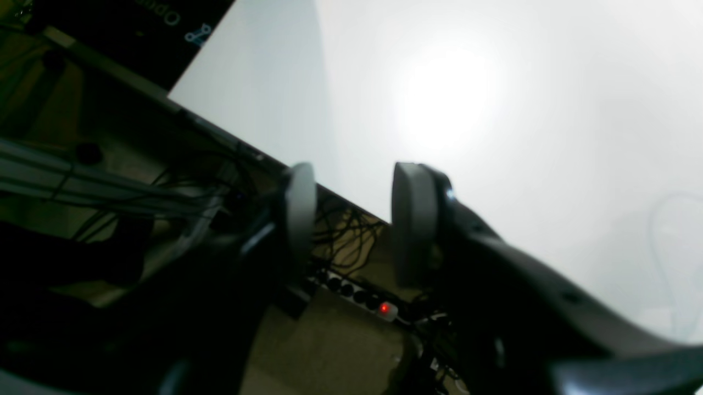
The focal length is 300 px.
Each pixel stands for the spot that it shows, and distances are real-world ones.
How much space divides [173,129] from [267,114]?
98.5 centimetres

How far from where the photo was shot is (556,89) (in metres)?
0.26

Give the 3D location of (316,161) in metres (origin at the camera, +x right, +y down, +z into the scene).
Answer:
(-0.034, -0.033, 0.252)

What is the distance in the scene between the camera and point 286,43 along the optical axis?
0.880ft

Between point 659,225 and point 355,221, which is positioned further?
point 355,221

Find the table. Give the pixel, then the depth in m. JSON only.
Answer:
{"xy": [494, 109], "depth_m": 0.260}

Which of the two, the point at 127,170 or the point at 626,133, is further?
the point at 127,170

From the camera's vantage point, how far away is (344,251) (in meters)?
0.95

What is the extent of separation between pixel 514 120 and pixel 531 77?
46 mm

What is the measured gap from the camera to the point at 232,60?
0.868ft

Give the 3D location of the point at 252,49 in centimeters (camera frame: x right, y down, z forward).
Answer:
(-9.4, -13.6, 26.7)

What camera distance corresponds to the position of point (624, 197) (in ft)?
0.81

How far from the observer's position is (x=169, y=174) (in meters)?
1.00

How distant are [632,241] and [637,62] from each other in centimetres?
16.5

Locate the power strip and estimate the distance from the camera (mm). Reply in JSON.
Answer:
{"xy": [363, 299], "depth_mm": 880}

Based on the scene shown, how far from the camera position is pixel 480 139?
256 millimetres

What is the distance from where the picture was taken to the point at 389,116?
0.26 metres

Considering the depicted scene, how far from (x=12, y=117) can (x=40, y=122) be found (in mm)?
89
